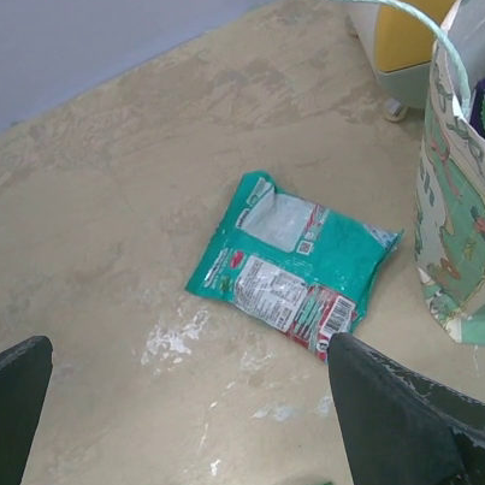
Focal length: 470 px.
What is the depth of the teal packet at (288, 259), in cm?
42.0
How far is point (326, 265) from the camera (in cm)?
40.1
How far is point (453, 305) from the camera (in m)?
0.37
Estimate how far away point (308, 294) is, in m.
0.40
